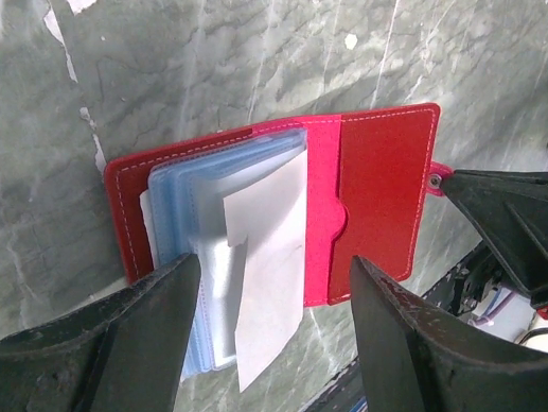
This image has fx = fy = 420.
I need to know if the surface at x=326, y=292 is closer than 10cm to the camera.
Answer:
no
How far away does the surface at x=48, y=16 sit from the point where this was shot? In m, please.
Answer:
~0.108m
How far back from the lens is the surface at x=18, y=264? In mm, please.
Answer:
~125mm
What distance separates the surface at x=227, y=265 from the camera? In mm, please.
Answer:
~152mm
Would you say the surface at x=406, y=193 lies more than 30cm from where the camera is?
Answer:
no
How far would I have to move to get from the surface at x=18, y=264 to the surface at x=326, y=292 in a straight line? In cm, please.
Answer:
~14.3cm
